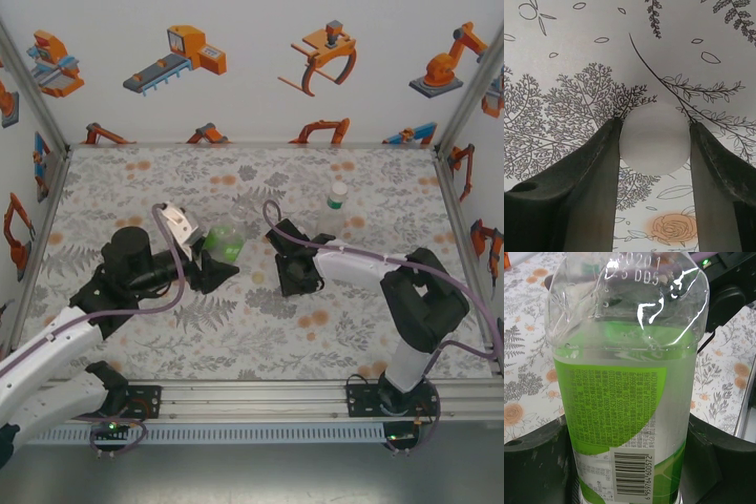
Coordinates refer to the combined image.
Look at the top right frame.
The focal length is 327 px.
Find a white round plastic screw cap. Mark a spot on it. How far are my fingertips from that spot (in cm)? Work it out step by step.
Where the fingertips would meet: pixel (655, 126), depth ≈ 14.9 cm
White round plastic screw cap: pixel (656, 145), depth ≈ 13.8 cm
Forward = object depth - fingertip depth = 13.8 - 14.9 = -1.1 cm
Right of the fingertips ≈ 0.0 cm
Down from the fingertips ≈ 0.6 cm
Straight-line distance = sqrt(forward^2 + right^2 + down^2) = sqrt((-1.1)^2 + 0.0^2 + 0.6^2) = 1.3 cm
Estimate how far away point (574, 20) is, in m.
0.125
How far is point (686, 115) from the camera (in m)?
0.146
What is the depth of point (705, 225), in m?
0.097
